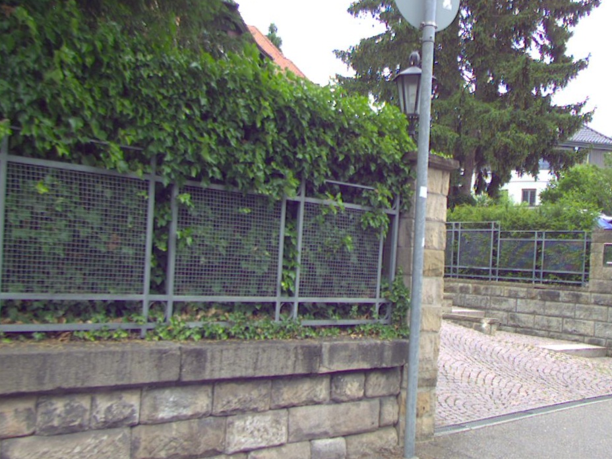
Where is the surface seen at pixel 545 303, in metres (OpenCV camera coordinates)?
(4.03, 1.20, 11.00)

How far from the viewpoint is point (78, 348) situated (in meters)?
3.15

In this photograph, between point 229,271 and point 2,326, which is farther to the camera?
point 229,271

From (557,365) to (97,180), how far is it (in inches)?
264

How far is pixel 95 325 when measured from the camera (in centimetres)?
340

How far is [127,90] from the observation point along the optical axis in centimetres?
354

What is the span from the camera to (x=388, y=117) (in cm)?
496

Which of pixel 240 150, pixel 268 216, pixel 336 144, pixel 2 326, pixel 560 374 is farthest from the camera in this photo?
pixel 560 374

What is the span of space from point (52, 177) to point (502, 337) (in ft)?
25.1

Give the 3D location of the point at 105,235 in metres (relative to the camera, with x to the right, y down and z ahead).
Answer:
(-1.07, 0.03, 3.51)

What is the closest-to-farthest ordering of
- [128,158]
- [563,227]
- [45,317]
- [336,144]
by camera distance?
[45,317] → [128,158] → [336,144] → [563,227]

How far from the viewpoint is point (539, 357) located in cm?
862

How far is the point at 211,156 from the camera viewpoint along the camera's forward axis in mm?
3793

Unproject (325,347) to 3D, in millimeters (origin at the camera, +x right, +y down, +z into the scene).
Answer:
(123, 733, 4169)

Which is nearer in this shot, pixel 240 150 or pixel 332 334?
pixel 240 150

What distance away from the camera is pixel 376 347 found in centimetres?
447

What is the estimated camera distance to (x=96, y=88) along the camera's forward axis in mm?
3413

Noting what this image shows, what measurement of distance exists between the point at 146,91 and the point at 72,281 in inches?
41.8

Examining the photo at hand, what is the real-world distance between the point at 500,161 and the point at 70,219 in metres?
22.0

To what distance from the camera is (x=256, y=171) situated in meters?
4.00

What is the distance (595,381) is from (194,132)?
238 inches

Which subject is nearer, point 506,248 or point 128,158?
point 128,158

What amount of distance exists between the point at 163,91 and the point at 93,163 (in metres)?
0.55
